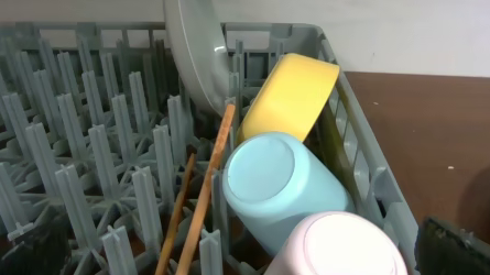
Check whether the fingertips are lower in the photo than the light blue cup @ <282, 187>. Yes
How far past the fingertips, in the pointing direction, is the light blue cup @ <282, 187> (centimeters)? 9.2 cm
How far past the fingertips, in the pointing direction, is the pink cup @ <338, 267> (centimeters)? 4.3 cm
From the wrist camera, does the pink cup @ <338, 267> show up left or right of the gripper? Right
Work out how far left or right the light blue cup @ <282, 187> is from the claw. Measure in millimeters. Right by 21 mm
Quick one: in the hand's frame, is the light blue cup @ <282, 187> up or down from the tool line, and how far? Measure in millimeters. Down by 55 mm
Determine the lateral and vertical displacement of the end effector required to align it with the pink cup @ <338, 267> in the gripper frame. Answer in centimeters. Right by 4.3 cm and down by 6.3 cm
